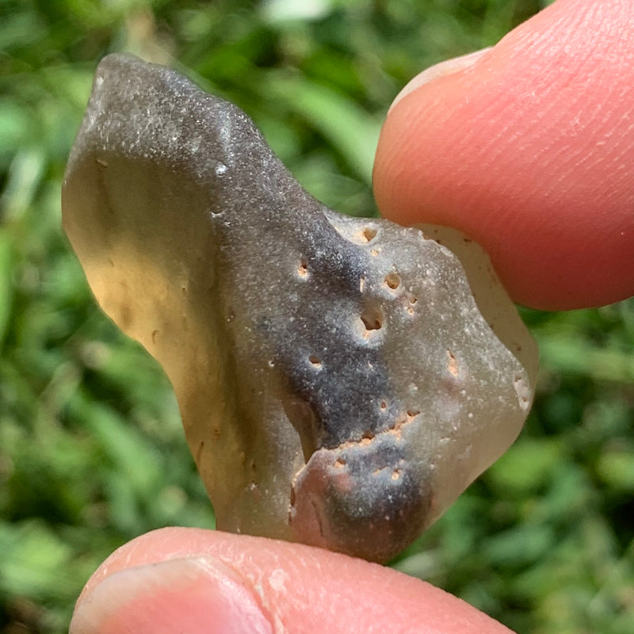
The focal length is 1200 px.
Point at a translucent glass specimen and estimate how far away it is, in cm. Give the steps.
Pixel: (292, 321)
Edge pixels: (86, 111), (459, 491)
Size in the image = √((459 − 86)² + (491 − 111)²) = 532 px
Physical size ≈ 3.2 cm
Distance from the camera = focal length × physical size / size in the image = 1200 × 3.2 / 532 = 7.2 cm
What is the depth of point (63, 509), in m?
0.10
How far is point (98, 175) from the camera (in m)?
0.07
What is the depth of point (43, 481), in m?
0.10
